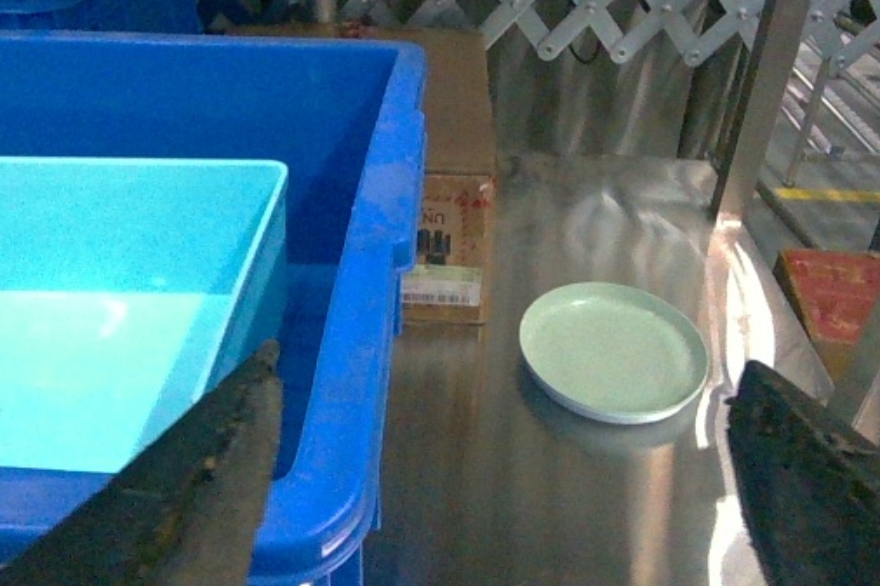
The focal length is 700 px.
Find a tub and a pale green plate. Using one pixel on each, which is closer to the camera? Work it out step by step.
Tub: pixel (61, 293), depth ≈ 49.7 cm
Pale green plate: pixel (614, 352), depth ≈ 73.7 cm
Compare the depths: 49.7 < 73.7
Answer: tub
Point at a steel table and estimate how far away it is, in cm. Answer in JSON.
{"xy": [567, 519], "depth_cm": 56.6}
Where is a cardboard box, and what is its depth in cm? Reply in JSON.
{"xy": [447, 204], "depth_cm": 70.0}
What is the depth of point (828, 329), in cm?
91.3
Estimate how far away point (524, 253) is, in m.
0.89
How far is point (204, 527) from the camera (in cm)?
7.3
